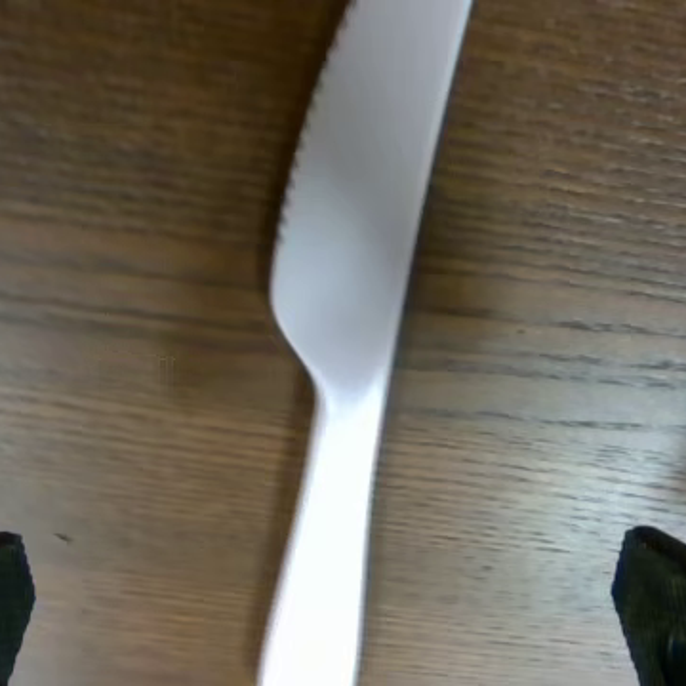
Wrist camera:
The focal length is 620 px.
In the gripper's own frame, the white plastic knife near [361, 168]'s up/down displacement from the approach line is 54 mm up.
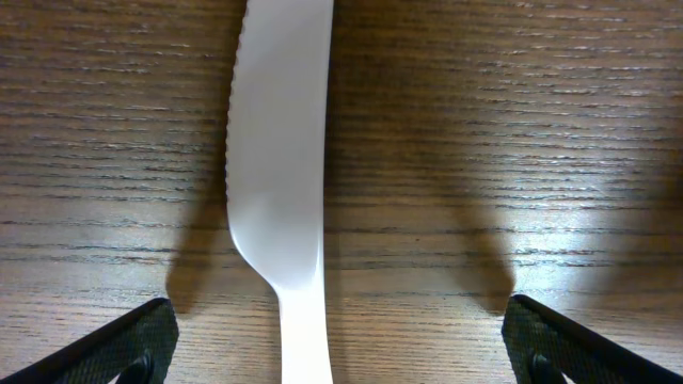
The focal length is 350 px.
In the gripper's own frame, the white plastic knife near [279, 99]'s up/down displacement from the approach line is 58 mm up.
